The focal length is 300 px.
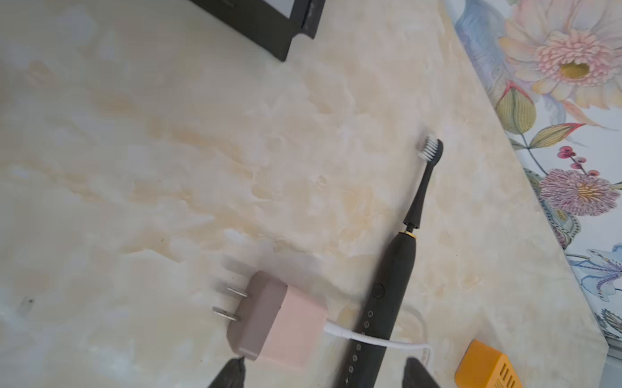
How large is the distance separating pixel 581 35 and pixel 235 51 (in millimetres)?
287

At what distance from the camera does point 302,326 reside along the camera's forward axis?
0.560 feet

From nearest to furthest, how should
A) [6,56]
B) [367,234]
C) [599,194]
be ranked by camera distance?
[6,56], [367,234], [599,194]

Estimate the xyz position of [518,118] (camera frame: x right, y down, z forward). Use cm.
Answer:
(24.4, -8.2, 34.5)

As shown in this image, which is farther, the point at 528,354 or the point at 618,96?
the point at 528,354

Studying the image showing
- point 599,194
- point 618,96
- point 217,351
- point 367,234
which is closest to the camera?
point 217,351

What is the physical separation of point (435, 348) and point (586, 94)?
0.27 m

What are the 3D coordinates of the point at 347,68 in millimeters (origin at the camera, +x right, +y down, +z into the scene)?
(26, -83, 217)

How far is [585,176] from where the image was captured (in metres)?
0.35

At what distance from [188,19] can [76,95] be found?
6.5 centimetres

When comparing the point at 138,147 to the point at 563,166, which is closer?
the point at 138,147

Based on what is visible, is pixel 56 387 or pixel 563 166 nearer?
pixel 56 387

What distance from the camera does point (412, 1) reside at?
249mm

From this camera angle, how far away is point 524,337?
0.37m

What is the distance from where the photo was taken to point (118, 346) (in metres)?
0.15

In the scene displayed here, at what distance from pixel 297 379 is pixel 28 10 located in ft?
0.75

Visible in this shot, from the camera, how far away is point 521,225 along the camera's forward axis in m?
0.36

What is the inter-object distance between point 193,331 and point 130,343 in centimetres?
2.9

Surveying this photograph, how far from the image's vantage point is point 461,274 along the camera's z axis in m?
0.29

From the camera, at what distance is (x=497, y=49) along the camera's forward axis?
29.9cm

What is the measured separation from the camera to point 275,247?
0.19 m

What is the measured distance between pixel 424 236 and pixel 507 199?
148 millimetres

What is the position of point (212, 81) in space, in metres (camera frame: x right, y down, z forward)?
(-0.054, -0.057, 0.171)
